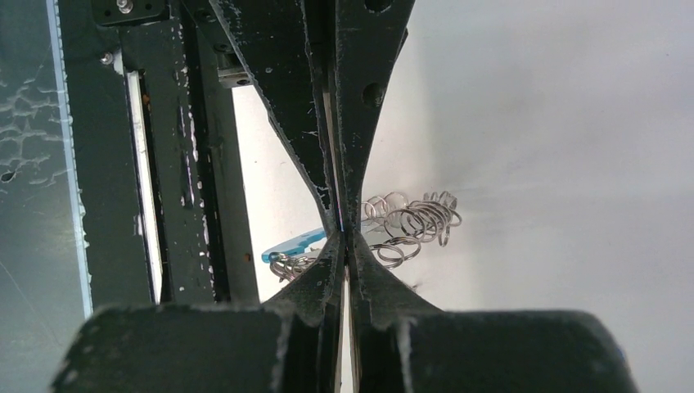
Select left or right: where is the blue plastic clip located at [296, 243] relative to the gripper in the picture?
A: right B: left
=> B
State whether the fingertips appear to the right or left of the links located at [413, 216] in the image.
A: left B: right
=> A
